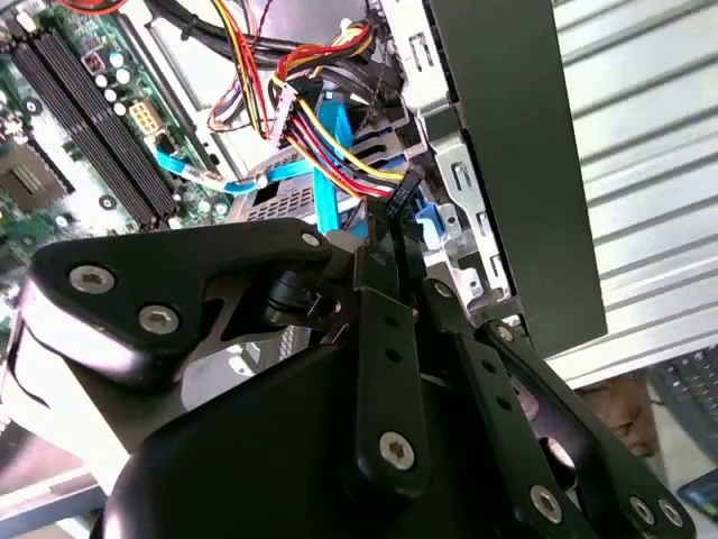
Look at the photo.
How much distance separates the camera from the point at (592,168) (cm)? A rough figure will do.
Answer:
Estimated at 36 cm.
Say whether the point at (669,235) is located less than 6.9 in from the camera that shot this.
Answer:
No
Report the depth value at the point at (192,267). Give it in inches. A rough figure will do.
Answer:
That's 3 in.
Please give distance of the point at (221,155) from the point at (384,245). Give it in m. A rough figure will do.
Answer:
The distance is about 0.24 m.
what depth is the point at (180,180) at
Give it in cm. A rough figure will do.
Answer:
Looks like 32 cm.
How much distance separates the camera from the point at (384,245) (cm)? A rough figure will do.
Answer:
That's 13 cm.
